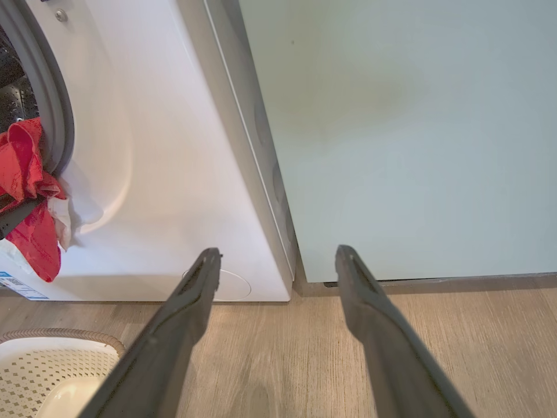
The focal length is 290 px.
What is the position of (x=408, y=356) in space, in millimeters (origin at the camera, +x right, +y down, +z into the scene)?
(29, 33, 63)

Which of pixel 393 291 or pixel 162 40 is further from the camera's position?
pixel 393 291

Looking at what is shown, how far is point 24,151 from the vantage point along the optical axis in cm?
29.3

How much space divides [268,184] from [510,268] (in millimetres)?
349

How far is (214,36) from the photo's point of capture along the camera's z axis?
8.00 inches

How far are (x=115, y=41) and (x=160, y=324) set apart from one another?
21.9 cm

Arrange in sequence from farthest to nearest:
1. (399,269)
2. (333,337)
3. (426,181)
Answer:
(333,337) → (399,269) → (426,181)

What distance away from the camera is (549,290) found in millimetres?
439

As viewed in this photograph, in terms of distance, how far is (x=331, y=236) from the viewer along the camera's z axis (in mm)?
349

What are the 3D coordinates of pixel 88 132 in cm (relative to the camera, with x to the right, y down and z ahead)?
(-19.6, -7.9, 28.4)

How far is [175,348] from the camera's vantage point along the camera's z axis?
0.067 metres

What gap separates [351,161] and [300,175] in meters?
0.052

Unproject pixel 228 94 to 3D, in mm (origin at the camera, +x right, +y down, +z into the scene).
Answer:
(-41, -95, 234)

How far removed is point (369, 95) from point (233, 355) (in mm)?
436

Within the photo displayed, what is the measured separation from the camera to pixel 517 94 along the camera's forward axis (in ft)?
0.699

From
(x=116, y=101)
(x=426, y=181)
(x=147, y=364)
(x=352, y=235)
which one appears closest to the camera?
(x=147, y=364)

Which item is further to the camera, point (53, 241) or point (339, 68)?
point (53, 241)

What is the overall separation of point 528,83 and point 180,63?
26.4 cm

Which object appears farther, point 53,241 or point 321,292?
point 321,292

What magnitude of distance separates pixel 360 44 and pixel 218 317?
483mm

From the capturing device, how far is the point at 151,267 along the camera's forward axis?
1.444ft

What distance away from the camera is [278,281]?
433mm

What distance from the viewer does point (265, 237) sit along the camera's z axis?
355 millimetres
